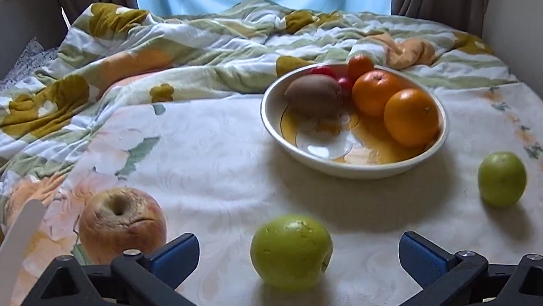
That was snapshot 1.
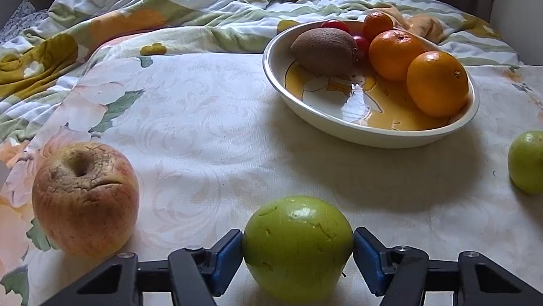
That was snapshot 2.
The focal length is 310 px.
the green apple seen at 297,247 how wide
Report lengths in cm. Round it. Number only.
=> 5
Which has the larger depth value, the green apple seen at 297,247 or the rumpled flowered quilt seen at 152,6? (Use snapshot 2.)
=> rumpled flowered quilt
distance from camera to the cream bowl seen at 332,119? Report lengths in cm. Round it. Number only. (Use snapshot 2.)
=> 20
